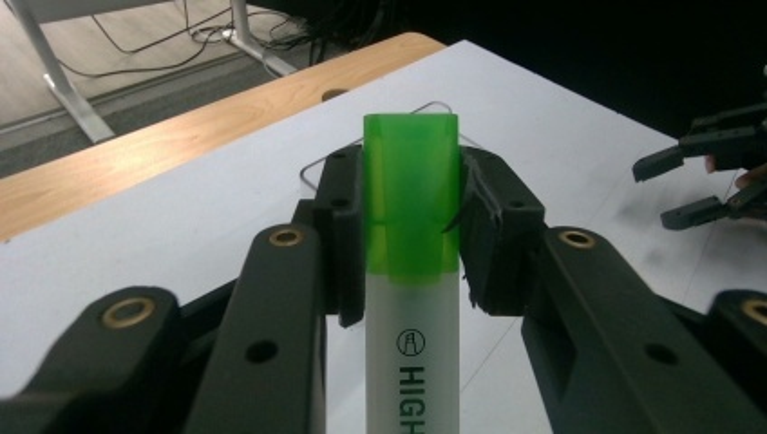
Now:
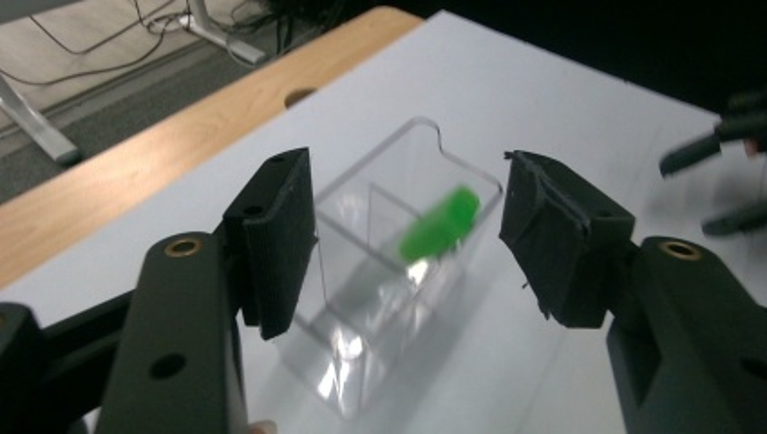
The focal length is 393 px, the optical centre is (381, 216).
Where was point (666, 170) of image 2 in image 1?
[639, 178]
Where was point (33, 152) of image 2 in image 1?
[75, 135]
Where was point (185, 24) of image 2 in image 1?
[227, 36]
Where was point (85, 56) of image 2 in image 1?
[133, 56]
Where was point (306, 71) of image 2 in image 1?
[338, 76]
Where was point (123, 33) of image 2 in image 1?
[170, 39]
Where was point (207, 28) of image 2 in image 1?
[246, 42]
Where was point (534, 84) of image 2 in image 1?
[537, 105]
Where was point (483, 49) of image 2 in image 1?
[496, 73]
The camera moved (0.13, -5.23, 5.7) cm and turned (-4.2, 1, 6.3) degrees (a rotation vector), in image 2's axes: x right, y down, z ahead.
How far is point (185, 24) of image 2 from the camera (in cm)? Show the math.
In image 1: (227, 36)
Lens distortion: small
With the camera's turn undone = (227, 36) rotated by (4.2, -1, -6.3) degrees = (192, 18)
Disparity in x = 192 - 185 = 7 px, too small to triangulate
Depth ≈ 168.3 cm
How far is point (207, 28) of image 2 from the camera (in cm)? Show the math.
In image 1: (246, 42)
Lens distortion: small
With the camera's turn undone = (246, 42) rotated by (4.2, -1, -6.3) degrees = (213, 22)
Disparity in x = 213 - 207 = 6 px, too small to triangulate
Depth ≈ 162.7 cm
